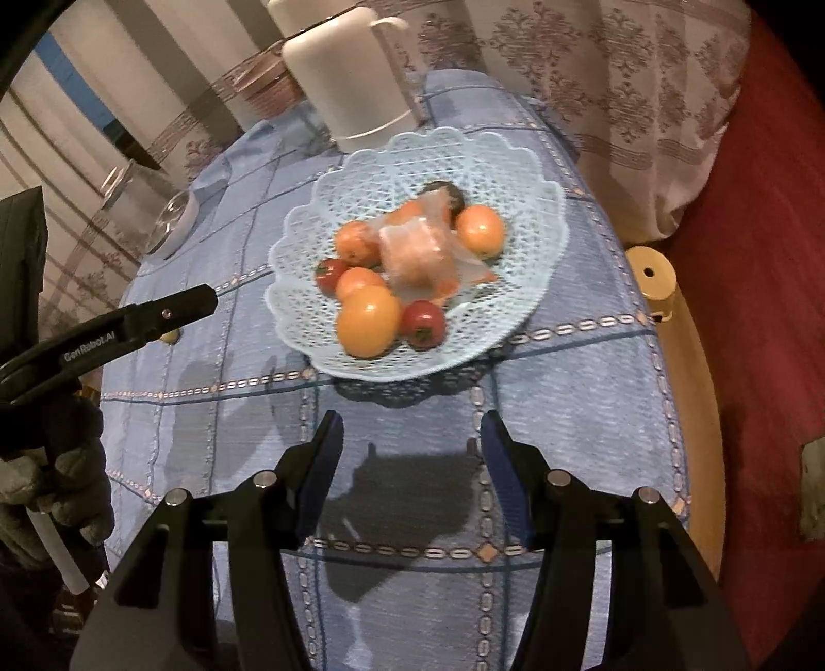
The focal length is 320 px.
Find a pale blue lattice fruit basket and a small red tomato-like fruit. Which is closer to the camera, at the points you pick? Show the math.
Pale blue lattice fruit basket: pixel (496, 175), depth ≈ 21.9 cm
Small red tomato-like fruit: pixel (422, 329), depth ≈ 18.6 cm
Depths: 18.6 < 21.9
Answer: small red tomato-like fruit
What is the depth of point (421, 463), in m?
0.186
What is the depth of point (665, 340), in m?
0.735
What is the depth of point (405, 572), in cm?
15.6
